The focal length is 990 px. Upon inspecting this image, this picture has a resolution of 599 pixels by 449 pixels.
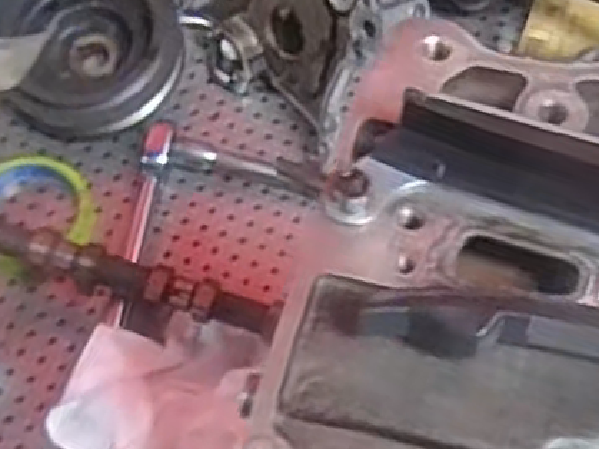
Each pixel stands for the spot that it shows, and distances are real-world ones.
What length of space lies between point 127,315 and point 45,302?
3.10 inches

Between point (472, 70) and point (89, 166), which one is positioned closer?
point (472, 70)

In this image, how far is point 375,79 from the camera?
0.329 m

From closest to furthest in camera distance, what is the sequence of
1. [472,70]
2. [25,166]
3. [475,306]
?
1. [475,306]
2. [472,70]
3. [25,166]

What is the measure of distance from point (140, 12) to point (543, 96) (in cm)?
51.5

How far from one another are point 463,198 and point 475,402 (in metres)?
0.066

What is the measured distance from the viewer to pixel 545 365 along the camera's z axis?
281mm

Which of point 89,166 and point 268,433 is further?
point 89,166

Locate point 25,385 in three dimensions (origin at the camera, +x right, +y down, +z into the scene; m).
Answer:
(-0.194, 0.115, 0.707)

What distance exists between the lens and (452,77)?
33.5 centimetres

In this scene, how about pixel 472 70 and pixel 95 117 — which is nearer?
pixel 472 70

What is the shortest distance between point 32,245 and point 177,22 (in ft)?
0.771

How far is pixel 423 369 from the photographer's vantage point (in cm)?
28.4

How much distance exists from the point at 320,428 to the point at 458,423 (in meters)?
0.039

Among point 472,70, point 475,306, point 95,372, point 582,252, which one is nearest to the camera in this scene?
point 475,306

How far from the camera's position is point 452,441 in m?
0.271

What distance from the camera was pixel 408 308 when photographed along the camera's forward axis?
0.268 m

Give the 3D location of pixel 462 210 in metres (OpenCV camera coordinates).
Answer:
(0.051, -0.004, 0.306)

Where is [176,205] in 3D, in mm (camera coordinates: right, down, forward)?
(-95, -15, 772)

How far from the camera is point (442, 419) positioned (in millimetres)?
275

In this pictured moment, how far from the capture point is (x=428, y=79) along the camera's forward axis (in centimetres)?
33.1

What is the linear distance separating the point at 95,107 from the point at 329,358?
51.6 centimetres

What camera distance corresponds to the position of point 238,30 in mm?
795
